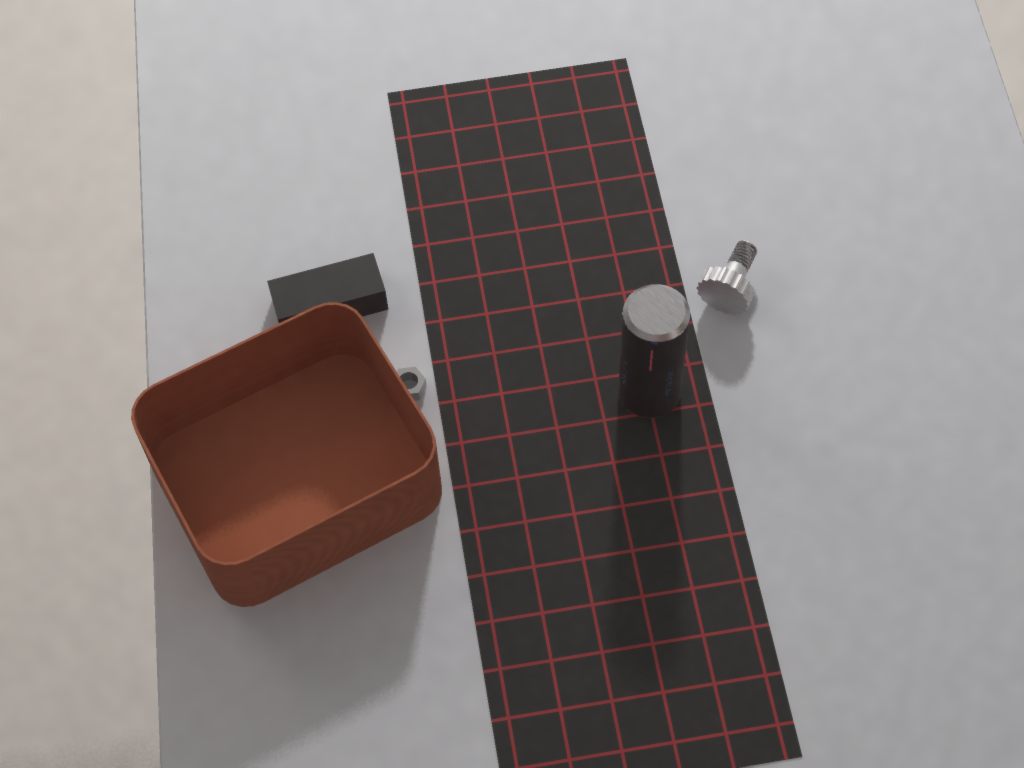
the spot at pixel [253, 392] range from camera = 1.5 meters
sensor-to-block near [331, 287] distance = 1.5 meters
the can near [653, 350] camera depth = 1.4 meters
